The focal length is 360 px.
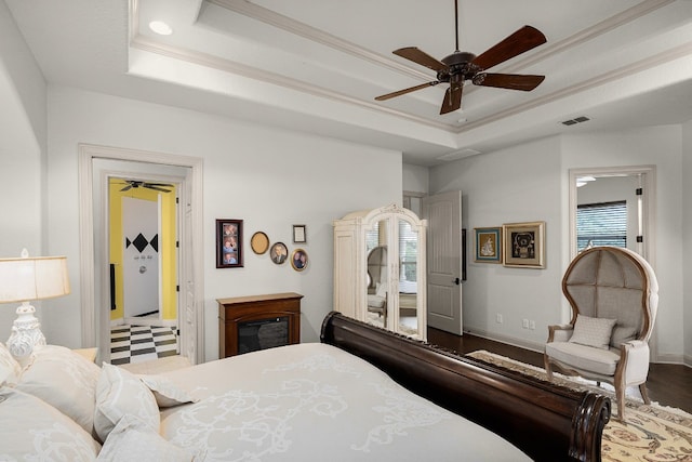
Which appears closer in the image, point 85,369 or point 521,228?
point 85,369

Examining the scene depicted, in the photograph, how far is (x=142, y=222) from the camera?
21.6 feet

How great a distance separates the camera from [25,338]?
77.5 inches

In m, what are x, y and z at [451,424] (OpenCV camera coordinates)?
(0.39, 0.71, 1.33)

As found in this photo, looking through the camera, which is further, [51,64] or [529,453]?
[51,64]

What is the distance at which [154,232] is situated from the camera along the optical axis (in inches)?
265

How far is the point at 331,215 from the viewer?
4.25m

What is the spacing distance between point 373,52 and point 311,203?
170 cm

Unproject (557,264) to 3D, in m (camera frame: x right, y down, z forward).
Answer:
(2.51, 0.40, 4.30)

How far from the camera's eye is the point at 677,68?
9.51 ft

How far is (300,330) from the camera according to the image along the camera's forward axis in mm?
3717

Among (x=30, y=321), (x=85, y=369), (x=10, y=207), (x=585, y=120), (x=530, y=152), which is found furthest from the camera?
(x=530, y=152)

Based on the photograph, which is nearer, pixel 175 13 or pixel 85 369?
pixel 85 369

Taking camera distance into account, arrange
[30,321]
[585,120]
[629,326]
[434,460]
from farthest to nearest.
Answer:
[585,120] > [629,326] > [30,321] > [434,460]

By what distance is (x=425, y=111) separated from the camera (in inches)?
166

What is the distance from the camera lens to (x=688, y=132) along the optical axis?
3850 mm

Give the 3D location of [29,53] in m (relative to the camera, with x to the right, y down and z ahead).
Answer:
(-2.02, -1.13, 2.32)

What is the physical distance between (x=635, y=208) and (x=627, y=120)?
9.12 feet

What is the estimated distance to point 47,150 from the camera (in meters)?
2.77

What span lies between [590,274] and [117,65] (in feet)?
14.2

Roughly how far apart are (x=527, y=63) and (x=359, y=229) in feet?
7.20

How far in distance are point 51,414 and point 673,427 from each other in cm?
364

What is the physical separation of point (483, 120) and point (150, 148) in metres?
3.69
